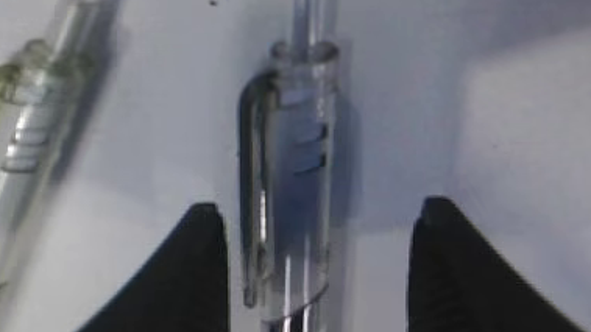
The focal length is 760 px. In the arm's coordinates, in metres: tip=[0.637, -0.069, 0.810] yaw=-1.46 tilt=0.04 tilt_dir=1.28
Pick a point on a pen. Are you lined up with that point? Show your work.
Pen: pixel (24, 106)
Spot straight below the gripper: (312, 214)
Error right in the image ≈ -0.044 m
Error up in the image ≈ 0.018 m
Image right, in the arm's axes = (cos(yaw), sin(yaw)) = (cos(-1.46), sin(-1.46)) = (0.111, -0.994)
Image up, in the arm's axes = (-sin(yaw), cos(yaw)) = (0.994, 0.111)
Move = error right · image right + error up · image up = -0.044 · (0.111, -0.994) + 0.018 · (0.994, 0.111) = (0.013, 0.046) m
Target = tip + move = (0.637, -0.069) + (0.013, 0.046) = (0.650, -0.023) m
Distance to move = √(0.013² + 0.046²) = 0.048 m
Lined up (within 0.02 m)? 0.048 ≥ 0.02, so no
